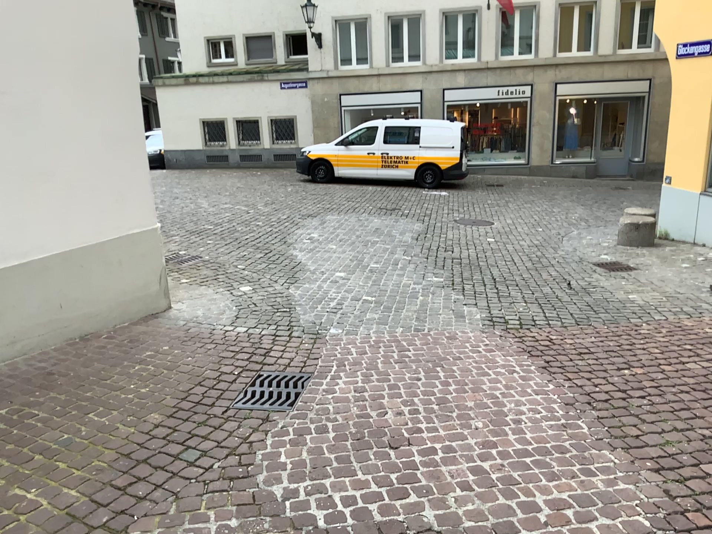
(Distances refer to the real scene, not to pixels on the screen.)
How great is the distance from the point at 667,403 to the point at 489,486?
1.56 metres

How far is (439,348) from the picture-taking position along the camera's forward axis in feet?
14.9

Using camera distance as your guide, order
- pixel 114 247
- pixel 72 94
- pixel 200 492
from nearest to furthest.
pixel 200 492 < pixel 72 94 < pixel 114 247

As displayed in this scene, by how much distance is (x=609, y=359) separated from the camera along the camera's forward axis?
435cm

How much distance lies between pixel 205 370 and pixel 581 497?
2.55 meters

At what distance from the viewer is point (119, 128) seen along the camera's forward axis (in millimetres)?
4738

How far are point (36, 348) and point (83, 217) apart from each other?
1.01m

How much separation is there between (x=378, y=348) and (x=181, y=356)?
1.48 metres

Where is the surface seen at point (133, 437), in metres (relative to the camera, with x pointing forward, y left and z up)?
(3.17, 1.16, -0.91)

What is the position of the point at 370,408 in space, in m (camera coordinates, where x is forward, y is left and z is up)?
(3.50, -0.12, -0.84)

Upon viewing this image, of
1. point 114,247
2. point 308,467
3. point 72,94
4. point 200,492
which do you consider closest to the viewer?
point 200,492

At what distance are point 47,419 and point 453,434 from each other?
89.0 inches

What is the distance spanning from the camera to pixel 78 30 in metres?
4.33

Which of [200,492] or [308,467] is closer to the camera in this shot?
[200,492]

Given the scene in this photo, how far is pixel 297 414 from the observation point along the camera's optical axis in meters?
3.46

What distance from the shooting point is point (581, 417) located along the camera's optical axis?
11.1 feet

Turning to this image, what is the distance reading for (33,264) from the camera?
4.12 metres

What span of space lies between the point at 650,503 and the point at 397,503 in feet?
3.56

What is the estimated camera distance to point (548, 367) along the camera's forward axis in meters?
4.18

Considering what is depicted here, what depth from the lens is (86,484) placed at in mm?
2713

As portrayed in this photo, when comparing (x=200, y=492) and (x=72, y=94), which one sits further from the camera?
(x=72, y=94)

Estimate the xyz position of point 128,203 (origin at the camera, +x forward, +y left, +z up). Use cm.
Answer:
(482, 181, 52)

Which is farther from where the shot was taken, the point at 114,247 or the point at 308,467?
the point at 114,247
